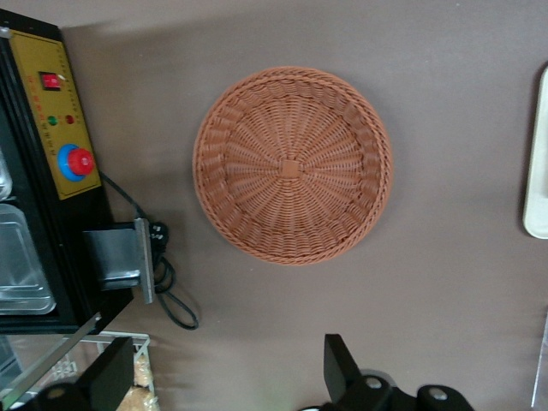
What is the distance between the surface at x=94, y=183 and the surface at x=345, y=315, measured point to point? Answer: 497 mm
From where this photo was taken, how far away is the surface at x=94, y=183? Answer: 559 mm
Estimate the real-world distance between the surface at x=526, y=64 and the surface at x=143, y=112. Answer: 569 mm
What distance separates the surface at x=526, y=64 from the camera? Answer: 452 mm
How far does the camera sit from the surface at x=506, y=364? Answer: 591 mm
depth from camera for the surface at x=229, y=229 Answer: 531 mm
